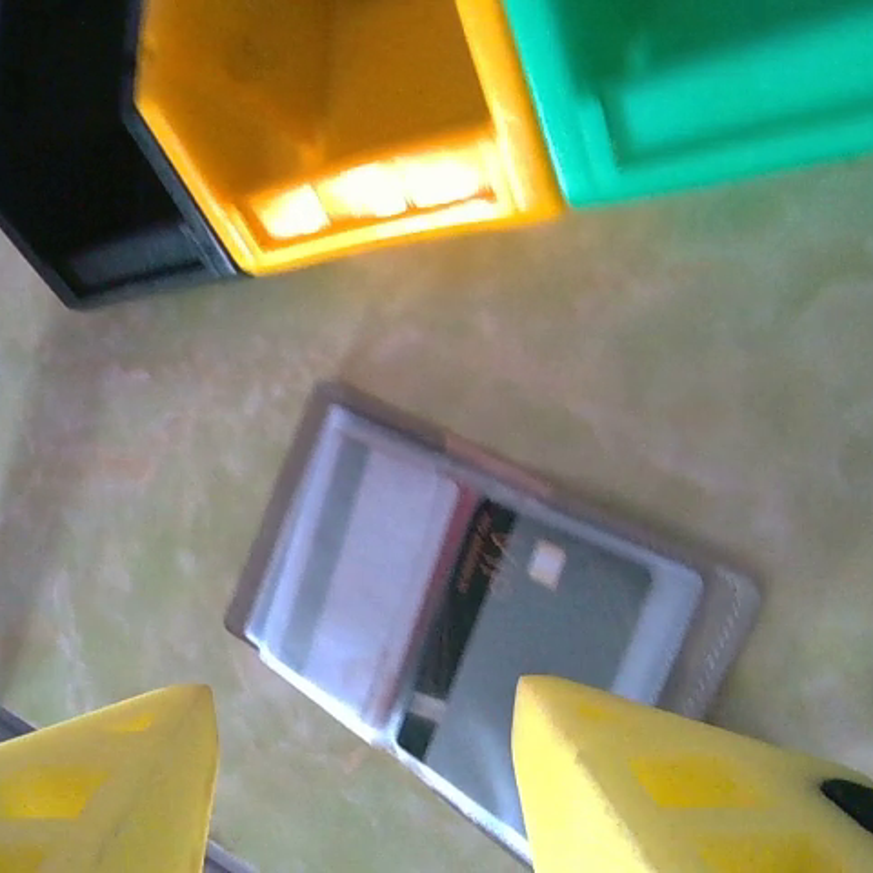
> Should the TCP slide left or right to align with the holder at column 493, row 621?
right
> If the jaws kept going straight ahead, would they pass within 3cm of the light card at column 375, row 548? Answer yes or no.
no
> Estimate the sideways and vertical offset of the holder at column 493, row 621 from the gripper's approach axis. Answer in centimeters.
4.0 to the right / 6.4 down
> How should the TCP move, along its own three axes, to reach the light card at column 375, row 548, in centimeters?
0.6 to the right / 5.9 down / 12.9 forward
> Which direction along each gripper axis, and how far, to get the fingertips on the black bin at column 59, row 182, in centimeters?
13.2 to the left / 4.4 up / 26.3 forward
